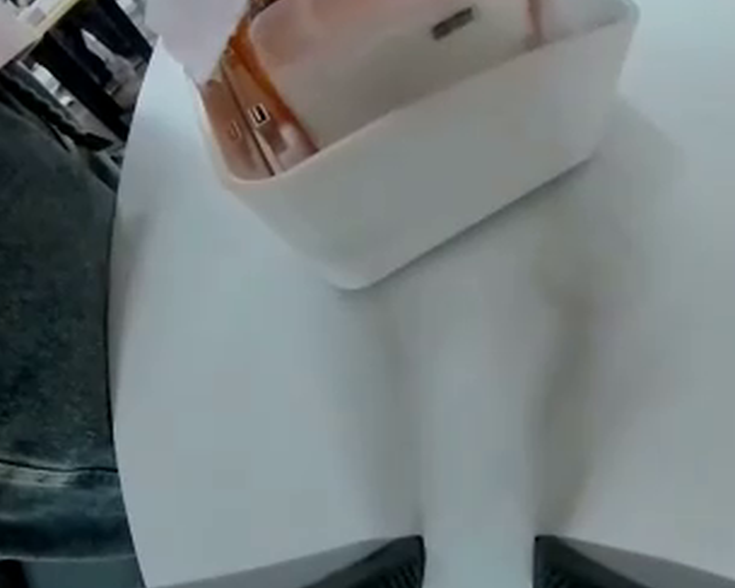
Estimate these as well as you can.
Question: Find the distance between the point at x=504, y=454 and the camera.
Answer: 3.8 inches from the camera.

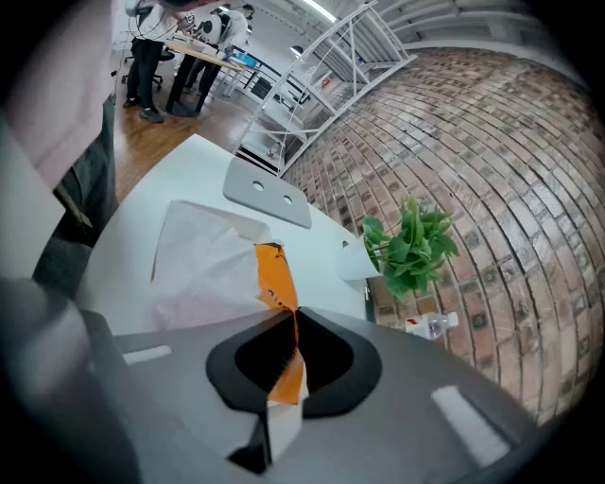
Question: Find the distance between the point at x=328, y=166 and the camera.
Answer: 33.4 inches from the camera.

